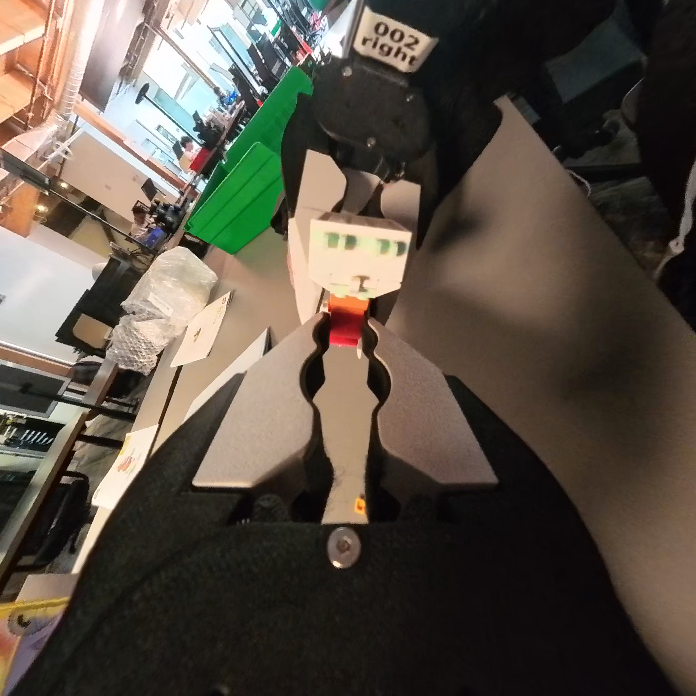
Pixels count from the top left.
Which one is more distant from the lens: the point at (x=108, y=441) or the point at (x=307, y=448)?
point at (x=108, y=441)
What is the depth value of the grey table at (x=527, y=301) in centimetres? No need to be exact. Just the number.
16
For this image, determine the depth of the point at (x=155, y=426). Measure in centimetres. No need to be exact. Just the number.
49
